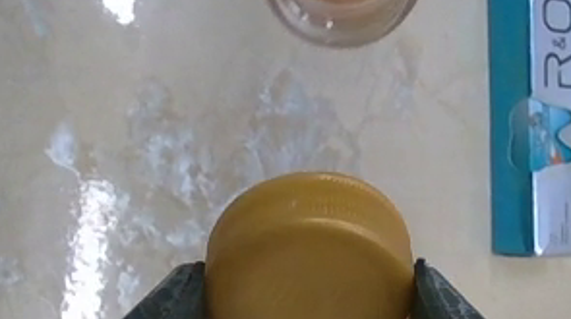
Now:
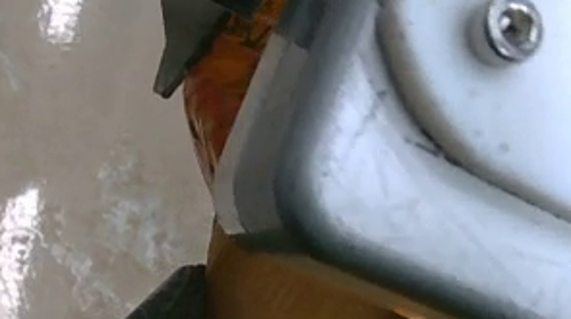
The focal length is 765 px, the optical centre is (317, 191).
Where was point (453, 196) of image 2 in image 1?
moved
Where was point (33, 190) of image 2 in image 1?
[66, 129]
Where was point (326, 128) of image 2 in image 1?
moved
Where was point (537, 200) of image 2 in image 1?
moved
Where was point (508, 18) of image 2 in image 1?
out of view
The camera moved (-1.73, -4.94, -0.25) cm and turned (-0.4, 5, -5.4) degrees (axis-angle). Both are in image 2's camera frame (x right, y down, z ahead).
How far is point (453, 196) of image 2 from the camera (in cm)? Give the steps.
Match in image 1: it moved, so can't triangulate
Depth by eye ≈ 6.1 cm
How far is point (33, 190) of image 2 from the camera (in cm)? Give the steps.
Match in image 1: (66, 129)
Lens distortion: small
Corrected for the turn = (66, 129) rotated by (0.4, -5, 5.4) degrees = (-3, 94)
Parallax in y = 94 − 190 = -96 px
Pixels from centre = 94 − 191 = -97 px
Depth = (focal length × move down − pixels from centre × move ahead) ÷ parallax = (765 × (-4.94) − (-97) × (-0.25)) ÷ (-96) = (-3779.1 − 24.25) ÷ (-96) = -3803.35 ÷ (-96) = 39.6 cm
